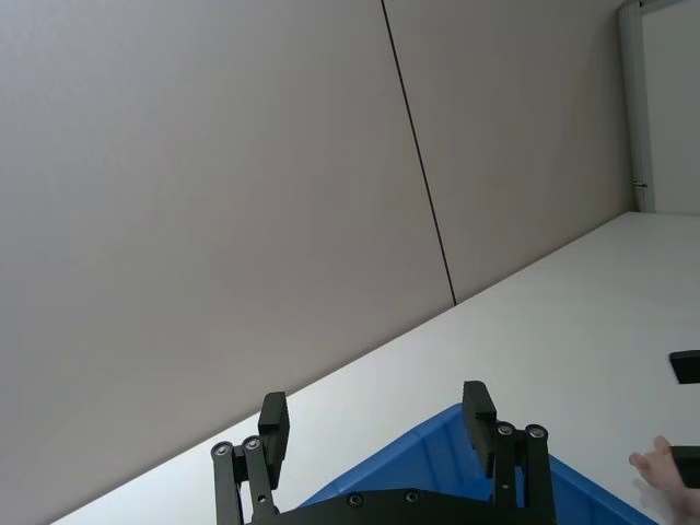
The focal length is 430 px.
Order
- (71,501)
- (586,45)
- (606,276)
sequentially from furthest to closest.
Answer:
1. (586,45)
2. (606,276)
3. (71,501)

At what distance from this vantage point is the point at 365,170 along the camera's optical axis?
54.7cm

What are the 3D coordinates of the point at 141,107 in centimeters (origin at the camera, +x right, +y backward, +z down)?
(-21.1, -42.9, -14.9)

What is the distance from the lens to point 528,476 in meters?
0.135

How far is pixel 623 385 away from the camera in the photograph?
0.401 meters

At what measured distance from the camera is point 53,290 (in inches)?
16.34

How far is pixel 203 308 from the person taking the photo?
472 millimetres

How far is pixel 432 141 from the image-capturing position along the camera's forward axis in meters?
0.583

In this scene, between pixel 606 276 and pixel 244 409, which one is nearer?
pixel 244 409

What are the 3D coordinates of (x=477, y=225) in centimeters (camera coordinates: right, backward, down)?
(18.7, -64.1, -4.5)

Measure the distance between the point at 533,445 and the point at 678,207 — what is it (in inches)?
29.36

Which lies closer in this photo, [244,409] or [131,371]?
[131,371]

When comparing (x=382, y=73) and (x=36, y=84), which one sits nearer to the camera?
(x=36, y=84)

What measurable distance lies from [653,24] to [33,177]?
0.831m

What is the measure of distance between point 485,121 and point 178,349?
19.77 inches

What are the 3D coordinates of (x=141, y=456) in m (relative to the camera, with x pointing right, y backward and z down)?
(-0.229, -0.465, 0.219)

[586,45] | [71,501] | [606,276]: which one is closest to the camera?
[71,501]

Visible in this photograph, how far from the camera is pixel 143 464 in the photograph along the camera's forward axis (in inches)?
18.49

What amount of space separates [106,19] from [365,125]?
0.951ft

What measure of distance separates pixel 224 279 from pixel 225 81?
0.215 metres

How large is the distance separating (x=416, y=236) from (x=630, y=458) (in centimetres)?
35.3

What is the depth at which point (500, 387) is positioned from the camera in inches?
17.59

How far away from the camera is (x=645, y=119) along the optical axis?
27.14 inches
